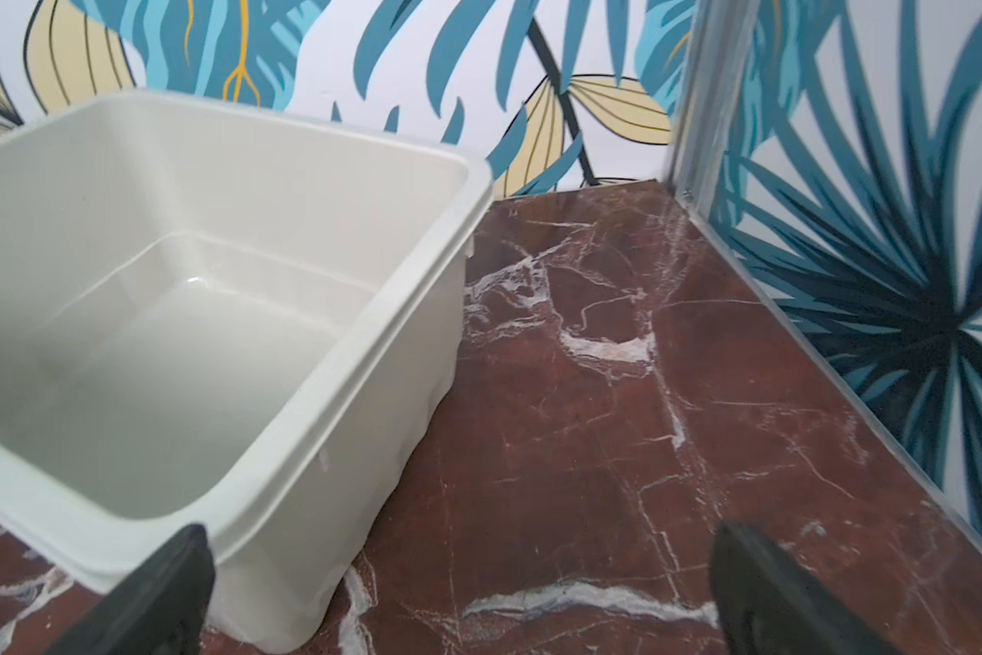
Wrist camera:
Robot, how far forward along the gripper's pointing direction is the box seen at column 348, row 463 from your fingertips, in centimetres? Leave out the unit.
8.8

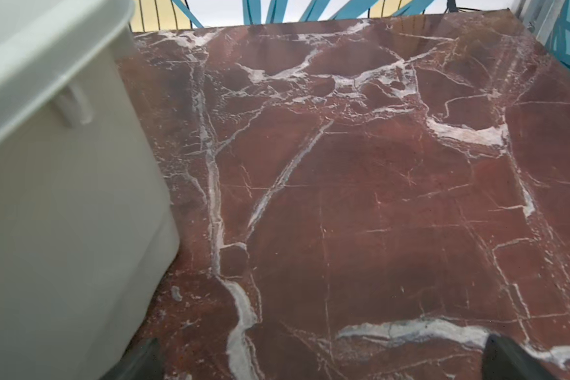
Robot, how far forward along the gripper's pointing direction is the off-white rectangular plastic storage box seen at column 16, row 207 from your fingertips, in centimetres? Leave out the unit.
1.3

